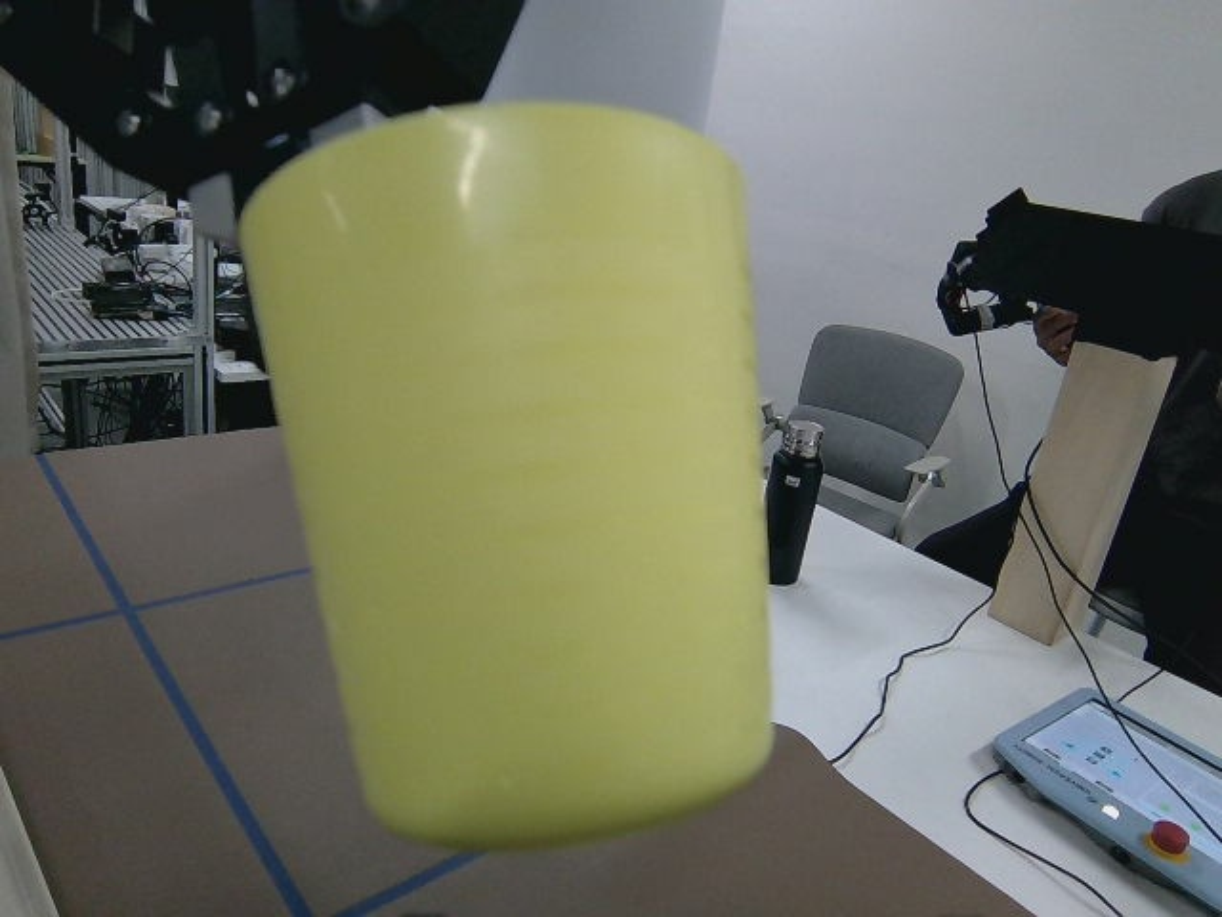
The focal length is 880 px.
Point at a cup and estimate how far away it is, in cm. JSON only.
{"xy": [503, 291], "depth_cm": 10.9}
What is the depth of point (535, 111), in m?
0.110
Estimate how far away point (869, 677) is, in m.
1.045
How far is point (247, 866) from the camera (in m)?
0.551
